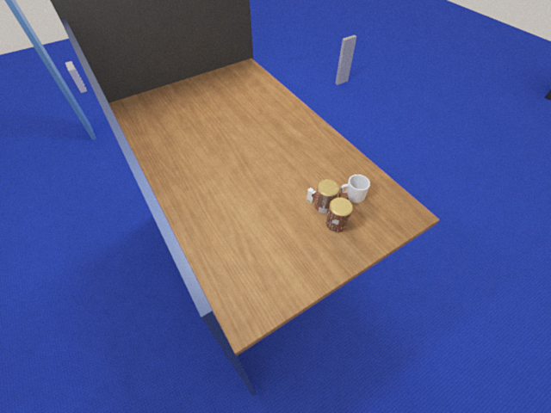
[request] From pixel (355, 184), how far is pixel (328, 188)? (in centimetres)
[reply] 18cm
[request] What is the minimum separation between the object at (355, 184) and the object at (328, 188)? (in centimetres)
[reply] 4cm
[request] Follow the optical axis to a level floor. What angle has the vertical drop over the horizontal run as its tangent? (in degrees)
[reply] 53 deg
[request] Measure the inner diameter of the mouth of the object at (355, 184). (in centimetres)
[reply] 7cm
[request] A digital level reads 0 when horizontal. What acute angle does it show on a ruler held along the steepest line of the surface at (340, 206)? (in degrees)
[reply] 0 deg
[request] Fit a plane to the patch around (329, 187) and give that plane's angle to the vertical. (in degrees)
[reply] 90 deg
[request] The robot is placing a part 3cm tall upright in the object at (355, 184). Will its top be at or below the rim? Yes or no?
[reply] Yes
